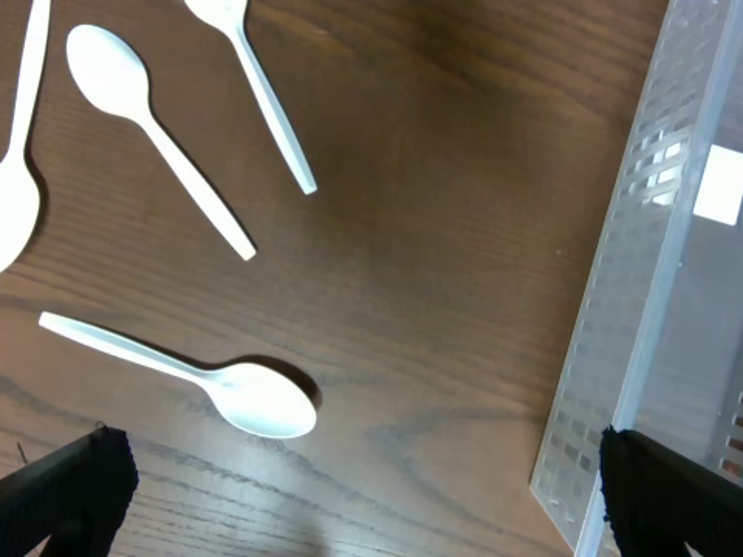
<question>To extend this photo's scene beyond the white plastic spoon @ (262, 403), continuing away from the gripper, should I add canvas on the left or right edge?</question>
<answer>left</answer>
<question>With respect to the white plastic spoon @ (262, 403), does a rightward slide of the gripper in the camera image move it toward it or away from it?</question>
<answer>away from it</answer>
